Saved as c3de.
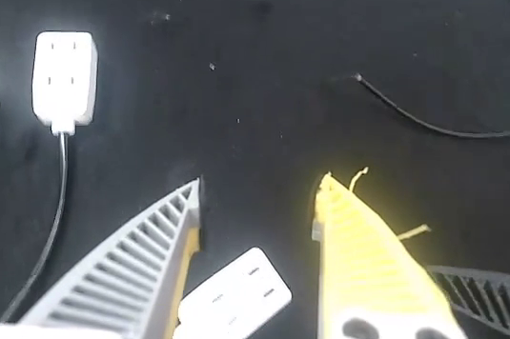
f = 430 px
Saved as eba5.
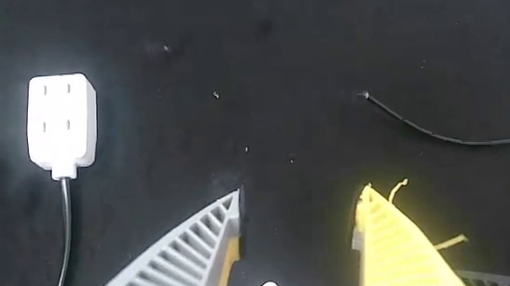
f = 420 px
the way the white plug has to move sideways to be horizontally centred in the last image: right.
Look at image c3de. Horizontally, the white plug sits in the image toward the left.
